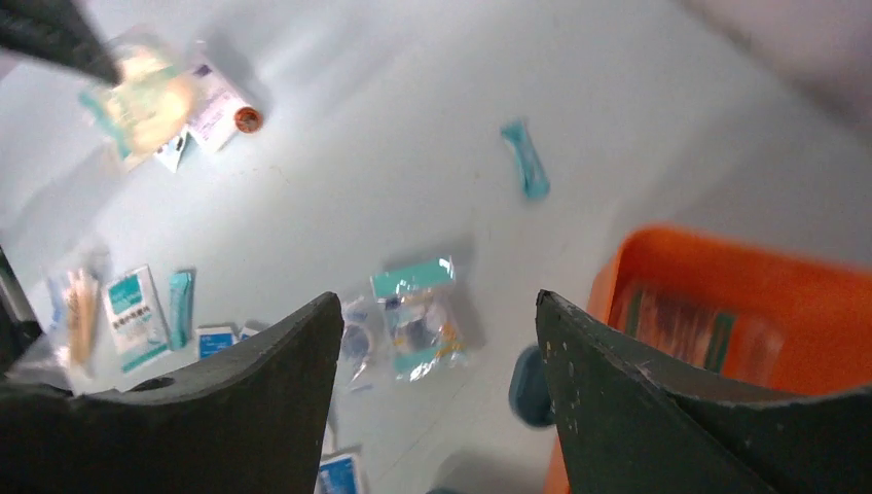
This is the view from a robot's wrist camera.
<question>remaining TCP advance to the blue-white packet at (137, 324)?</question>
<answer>The blue-white packet at (137, 324) lies ahead of the gripper tips, along the gripper axis, by 0.143 meters.</answer>
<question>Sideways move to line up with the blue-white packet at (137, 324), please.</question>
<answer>The lateral offset of the blue-white packet at (137, 324) from the gripper fingertips is 0.310 meters to the left.</answer>
